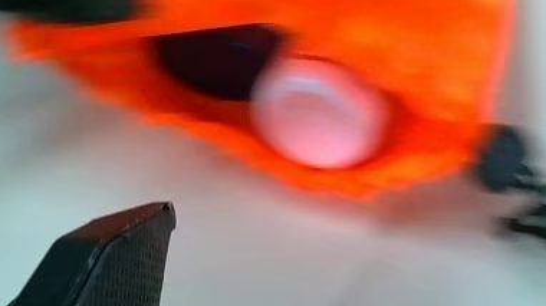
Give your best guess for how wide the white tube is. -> Around 3.6 centimeters
